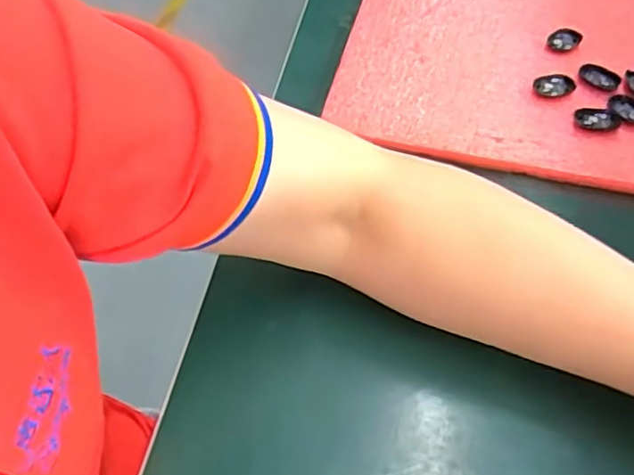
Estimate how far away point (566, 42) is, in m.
0.458
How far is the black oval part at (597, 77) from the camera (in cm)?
43.1
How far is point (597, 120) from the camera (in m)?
0.406
